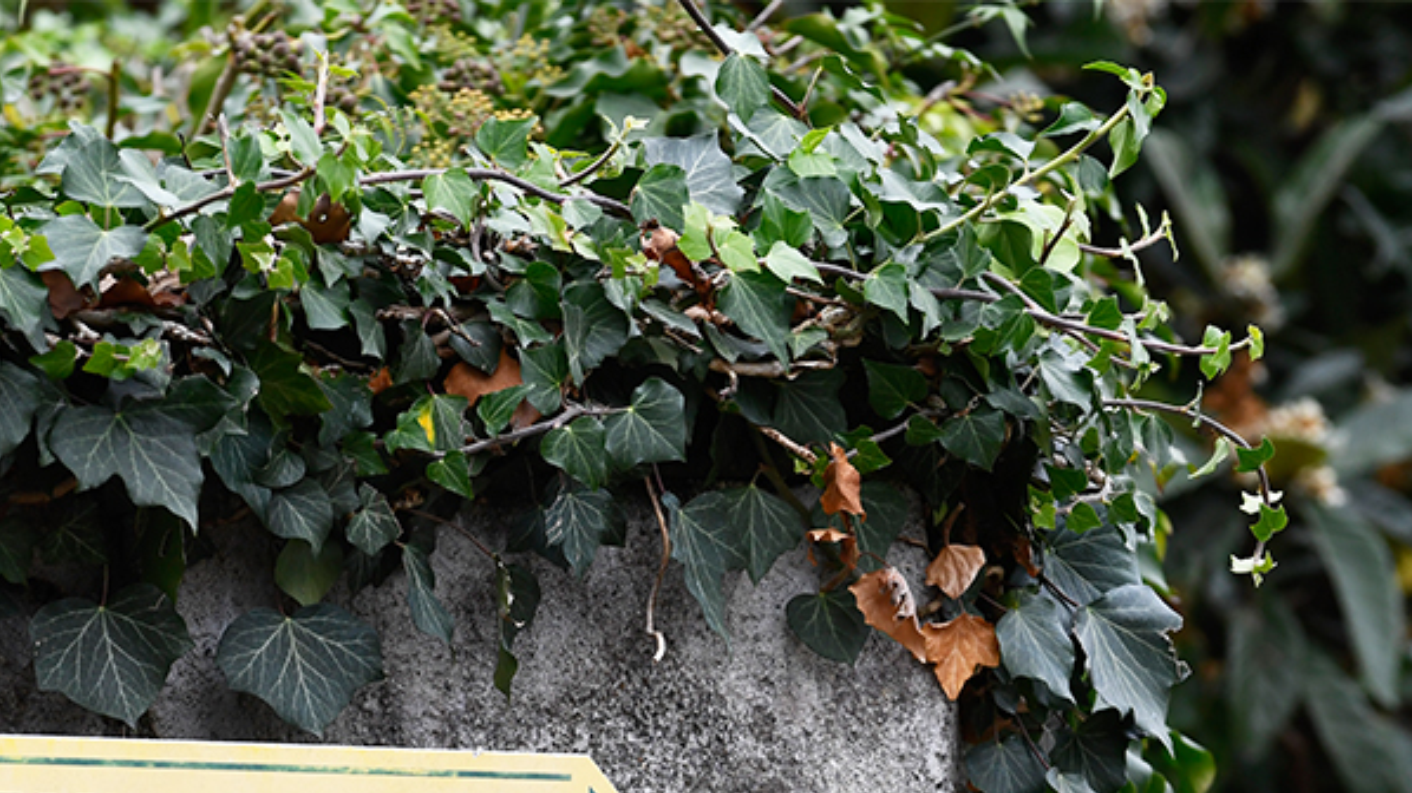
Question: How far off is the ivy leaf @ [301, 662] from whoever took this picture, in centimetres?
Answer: 108 cm

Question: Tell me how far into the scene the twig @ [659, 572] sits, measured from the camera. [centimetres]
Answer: 112 cm

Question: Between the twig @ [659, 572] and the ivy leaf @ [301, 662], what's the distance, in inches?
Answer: 7 in

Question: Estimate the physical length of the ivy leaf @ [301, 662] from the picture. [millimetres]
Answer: 74 mm

